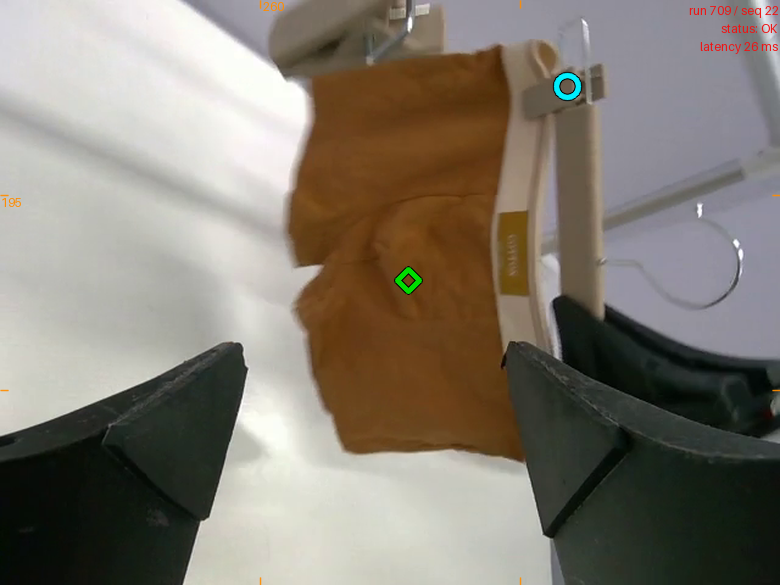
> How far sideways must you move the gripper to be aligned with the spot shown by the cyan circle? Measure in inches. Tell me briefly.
Approximately 4.3 in right.
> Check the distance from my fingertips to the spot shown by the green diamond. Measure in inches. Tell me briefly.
roughly 8.1 in
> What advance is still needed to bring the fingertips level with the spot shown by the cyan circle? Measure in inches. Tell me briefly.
7.5 in or so.
